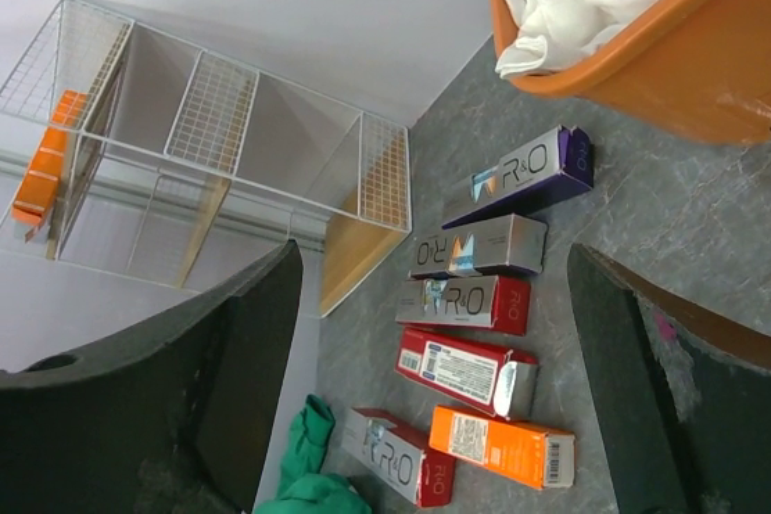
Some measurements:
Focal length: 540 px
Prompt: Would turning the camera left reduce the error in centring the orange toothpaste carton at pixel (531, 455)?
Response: no

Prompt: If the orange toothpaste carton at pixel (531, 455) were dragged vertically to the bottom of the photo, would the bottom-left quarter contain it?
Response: no

